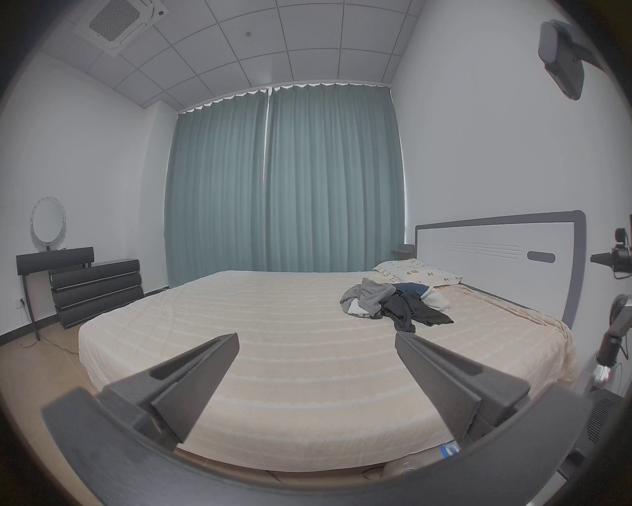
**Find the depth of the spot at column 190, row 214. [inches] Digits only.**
78.9

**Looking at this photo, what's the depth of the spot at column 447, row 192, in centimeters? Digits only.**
108.5

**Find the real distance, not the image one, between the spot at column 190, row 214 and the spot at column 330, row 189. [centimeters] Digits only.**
189.8

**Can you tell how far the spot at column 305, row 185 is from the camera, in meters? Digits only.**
1.905

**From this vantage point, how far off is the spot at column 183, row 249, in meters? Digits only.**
2.052

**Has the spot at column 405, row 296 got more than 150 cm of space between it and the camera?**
nope

